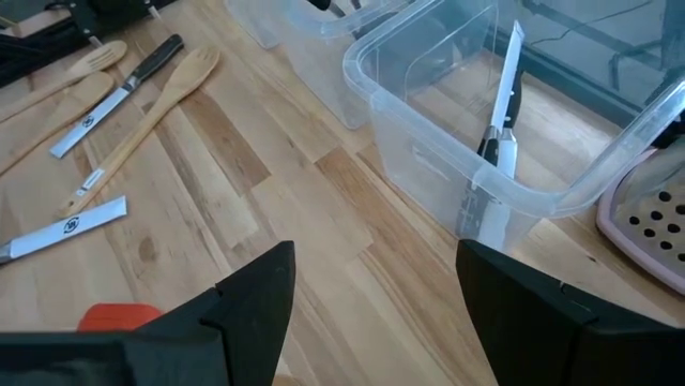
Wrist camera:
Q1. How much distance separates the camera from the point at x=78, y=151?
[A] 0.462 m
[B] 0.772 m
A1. A

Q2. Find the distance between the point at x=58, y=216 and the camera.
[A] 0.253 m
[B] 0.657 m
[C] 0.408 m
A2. C

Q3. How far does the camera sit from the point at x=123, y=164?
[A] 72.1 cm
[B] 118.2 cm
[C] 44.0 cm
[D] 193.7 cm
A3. C

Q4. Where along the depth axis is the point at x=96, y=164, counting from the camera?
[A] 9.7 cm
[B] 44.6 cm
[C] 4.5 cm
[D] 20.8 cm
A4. B

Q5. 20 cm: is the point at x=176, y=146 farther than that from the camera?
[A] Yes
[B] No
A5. A

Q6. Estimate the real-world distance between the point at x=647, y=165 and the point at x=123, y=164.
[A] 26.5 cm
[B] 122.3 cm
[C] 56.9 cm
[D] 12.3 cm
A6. C

